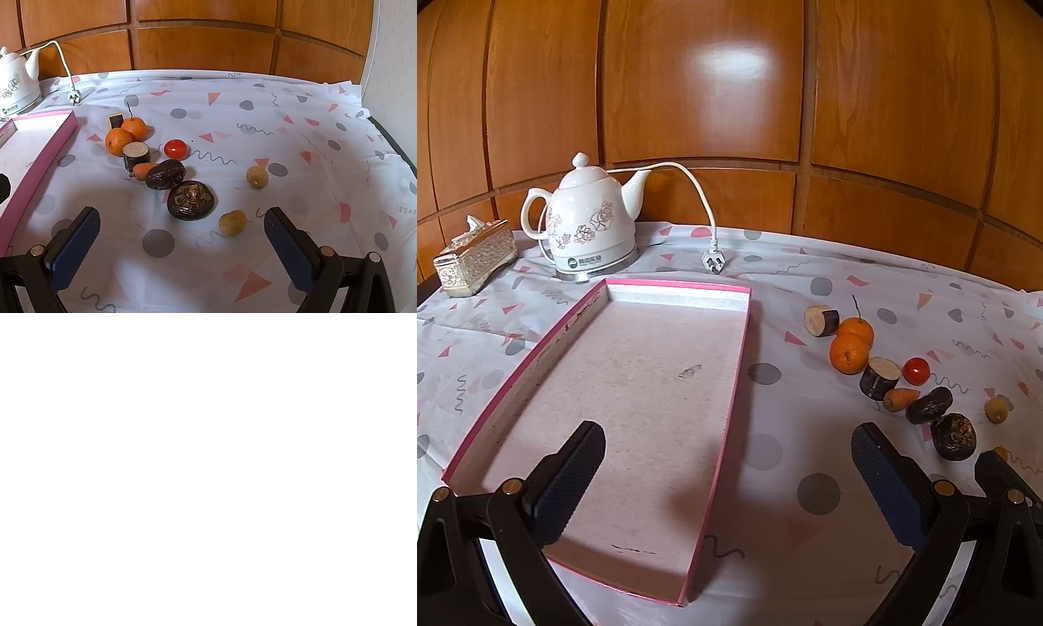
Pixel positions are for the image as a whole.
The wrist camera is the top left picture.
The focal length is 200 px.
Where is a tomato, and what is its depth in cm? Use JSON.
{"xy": [175, 148], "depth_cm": 26.4}
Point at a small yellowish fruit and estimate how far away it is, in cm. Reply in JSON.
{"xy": [232, 223], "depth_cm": 17.4}
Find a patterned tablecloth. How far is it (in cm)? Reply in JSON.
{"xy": [250, 123], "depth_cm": 34.9}
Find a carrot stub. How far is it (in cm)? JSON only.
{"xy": [145, 170], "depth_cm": 23.0}
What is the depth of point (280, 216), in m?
0.087
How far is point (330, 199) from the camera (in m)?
0.204
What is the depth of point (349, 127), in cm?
35.1
